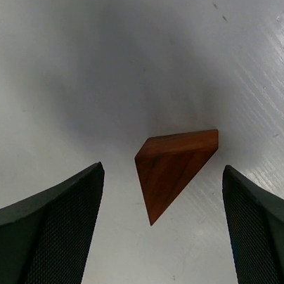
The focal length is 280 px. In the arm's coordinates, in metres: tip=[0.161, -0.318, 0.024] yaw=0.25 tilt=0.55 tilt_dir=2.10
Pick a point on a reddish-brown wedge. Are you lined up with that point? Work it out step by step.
Reddish-brown wedge: at (175, 167)
Where the gripper would land: (161, 169)
Error right in the picture: about 0.009 m
Error up in the picture: about 0.008 m
Picture right, in the arm's axes = (cos(yaw), sin(yaw)) = (cos(0.25), sin(0.25)) = (0.969, 0.247)
Picture up, in the arm's axes = (-sin(yaw), cos(yaw)) = (-0.247, 0.969)
Move = error right * picture right + error up * picture up = 0.009 * (0.969, 0.247) + 0.008 * (-0.247, 0.969) = (0.007, 0.010) m
New position = tip + move = (0.161, -0.318) + (0.007, 0.010) = (0.168, -0.308) m
Length of the move = sqrt(0.007^2 + 0.010^2) = 0.012 m
Lined up (within 0.02 m)? 0.012 < 0.02, so yes
